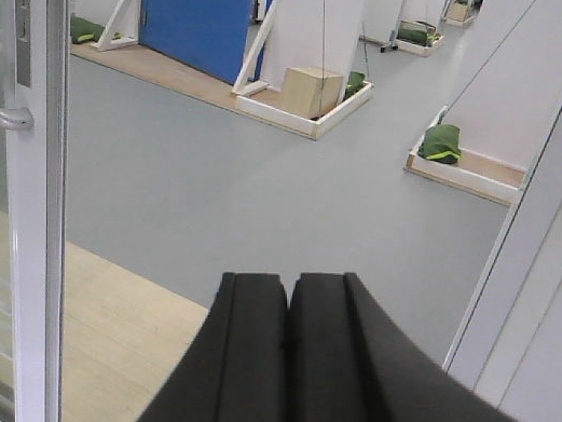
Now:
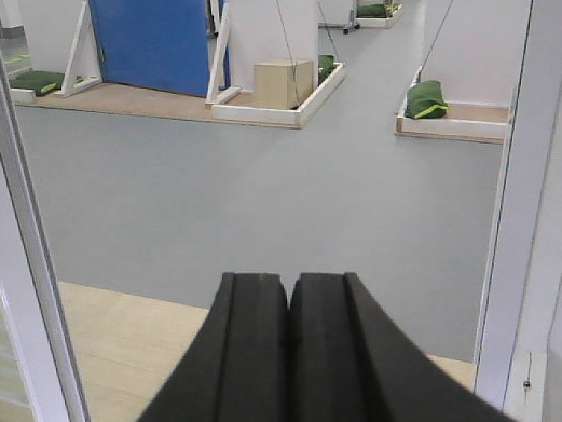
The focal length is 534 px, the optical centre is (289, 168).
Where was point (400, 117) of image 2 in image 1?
[413, 154]
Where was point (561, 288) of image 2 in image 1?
[506, 397]
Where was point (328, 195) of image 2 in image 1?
[326, 214]
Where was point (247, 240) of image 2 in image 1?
[240, 239]
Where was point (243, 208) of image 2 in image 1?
[243, 207]
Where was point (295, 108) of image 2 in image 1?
[315, 119]
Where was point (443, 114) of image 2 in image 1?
[455, 162]
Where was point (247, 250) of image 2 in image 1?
[237, 250]
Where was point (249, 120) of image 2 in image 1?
[269, 119]
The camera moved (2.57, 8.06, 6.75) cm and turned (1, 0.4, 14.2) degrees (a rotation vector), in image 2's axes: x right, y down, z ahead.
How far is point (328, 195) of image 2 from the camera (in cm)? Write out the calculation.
Same point in image 1: (326, 214)
Lens distortion: small
Without the rotation = (326, 214) rotated by (-1, -0.4, -14.2) degrees = (334, 213)
Shift in y = 213 − 195 = 18 px
Pixels from centre = 213 − 168 = 45 px
Depth = (focal length × move down − pixels from centre × move ahead) ÷ shift = (534 × 8.06 − 45 × 6.75) ÷ 18 = (4304.04 − 303.75) ÷ 18 = 4000.29 ÷ 18 = 222.2 cm
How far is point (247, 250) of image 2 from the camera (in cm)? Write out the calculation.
Same point in image 1: (237, 250)
Lens distortion: small
Without the rotation = (237, 250) rotated by (-1, -0.4, -14.2) degrees = (256, 270)
Shift in y = 270 − 250 = 20 px
Pixels from centre = 270 − 168 = 102 px
Depth = (focal length × move down − pixels from centre × move ahead) ÷ shift = (534 × 8.06 − 102 × 6.75) ÷ 20 = (4304.04 − 688.5) ÷ 20 = 3615.54 ÷ 20 = 180.8 cm
